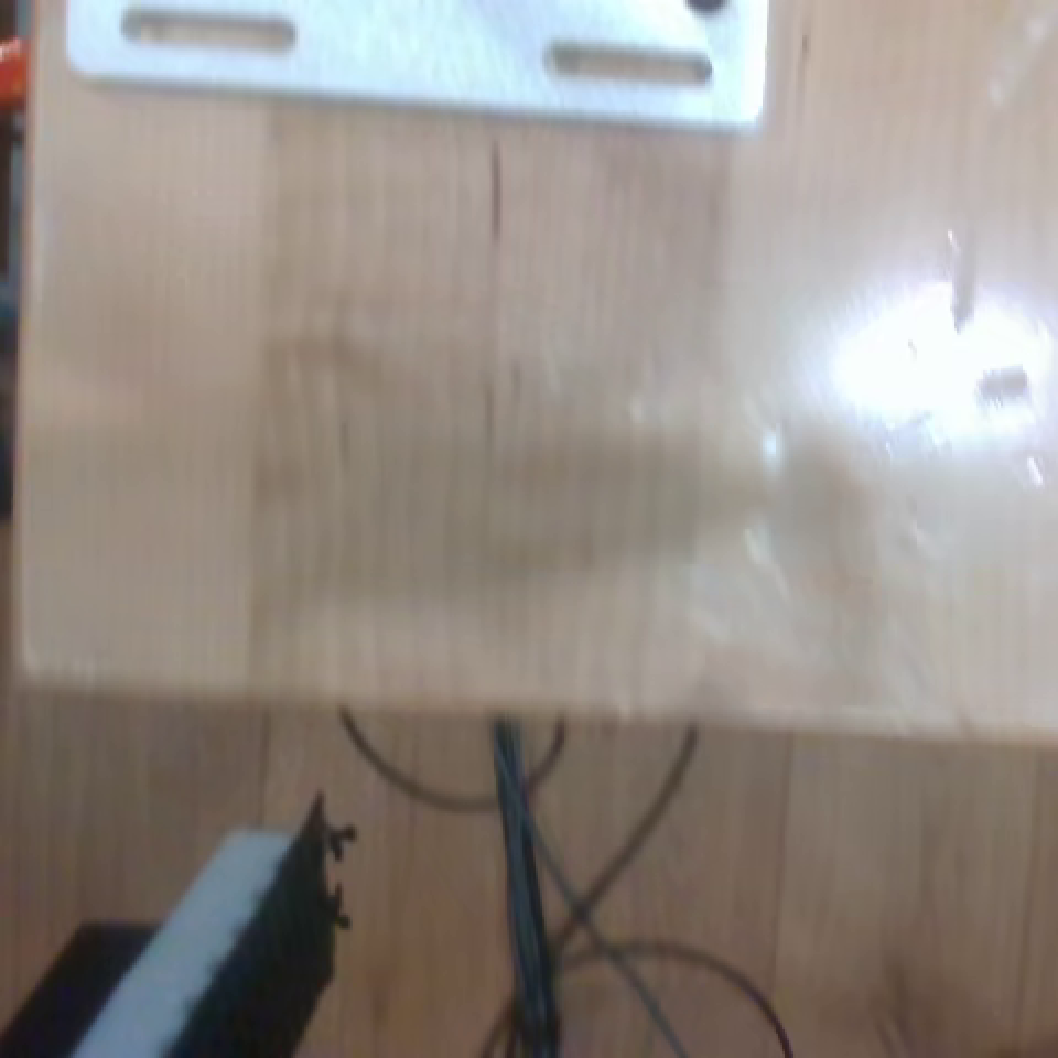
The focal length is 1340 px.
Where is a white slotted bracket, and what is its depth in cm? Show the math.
Position in the image: (419, 56)
Edges: (71, 66), (765, 66)
Span in the image = 765 - 71 = 694 px
Actual span ~ 13.4 cm
Distance from the camera = focal length * actual span / span in the image = 1340 * 13.4 / 694 = 25.9 cm
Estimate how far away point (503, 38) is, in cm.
26.3
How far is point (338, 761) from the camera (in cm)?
82.9
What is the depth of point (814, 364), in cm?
27.6
